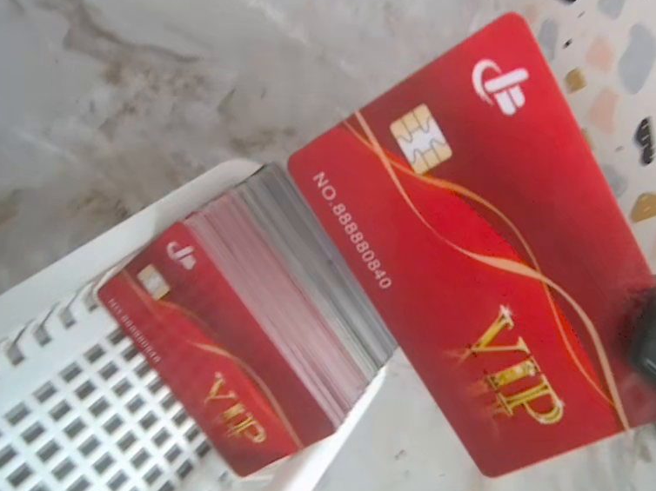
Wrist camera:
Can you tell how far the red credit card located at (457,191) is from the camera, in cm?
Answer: 11.3 cm
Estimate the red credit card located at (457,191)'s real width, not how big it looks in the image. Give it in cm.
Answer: 5.2 cm
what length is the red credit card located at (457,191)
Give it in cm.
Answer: 8.3 cm
